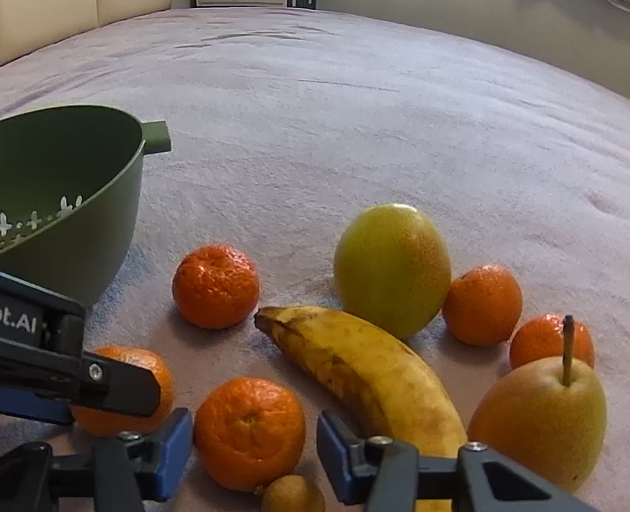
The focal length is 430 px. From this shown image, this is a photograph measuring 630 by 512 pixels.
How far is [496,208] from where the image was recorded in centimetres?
33.9

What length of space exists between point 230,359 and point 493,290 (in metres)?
0.138

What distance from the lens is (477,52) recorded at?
1.010 meters

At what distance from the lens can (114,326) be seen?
212 millimetres

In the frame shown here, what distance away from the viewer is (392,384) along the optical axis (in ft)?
0.531

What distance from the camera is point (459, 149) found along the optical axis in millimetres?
432

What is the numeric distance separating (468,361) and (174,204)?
0.226 metres

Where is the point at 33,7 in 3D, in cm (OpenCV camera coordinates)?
(-74.5, -74.8, 88.2)

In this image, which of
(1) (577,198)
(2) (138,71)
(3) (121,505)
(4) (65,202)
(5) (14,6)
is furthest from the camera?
(5) (14,6)

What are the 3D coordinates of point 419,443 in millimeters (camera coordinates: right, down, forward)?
(39, 66, 143)

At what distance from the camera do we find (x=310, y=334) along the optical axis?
188mm

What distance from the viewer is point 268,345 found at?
8.33 inches

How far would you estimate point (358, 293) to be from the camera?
0.210 meters

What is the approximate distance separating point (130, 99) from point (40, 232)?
1.451ft

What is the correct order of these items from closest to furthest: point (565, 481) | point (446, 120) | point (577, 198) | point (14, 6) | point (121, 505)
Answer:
1. point (121, 505)
2. point (565, 481)
3. point (577, 198)
4. point (446, 120)
5. point (14, 6)

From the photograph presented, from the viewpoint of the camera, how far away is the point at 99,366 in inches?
4.37

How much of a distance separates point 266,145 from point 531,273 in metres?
0.256

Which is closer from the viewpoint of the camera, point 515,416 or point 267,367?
point 515,416

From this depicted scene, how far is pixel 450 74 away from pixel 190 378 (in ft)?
2.409

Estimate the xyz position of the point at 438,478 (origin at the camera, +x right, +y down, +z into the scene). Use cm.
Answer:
(2.9, 4.8, 8.5)

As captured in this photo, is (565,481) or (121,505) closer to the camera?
(121,505)

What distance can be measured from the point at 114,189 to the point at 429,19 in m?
2.140

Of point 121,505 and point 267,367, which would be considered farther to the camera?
point 267,367
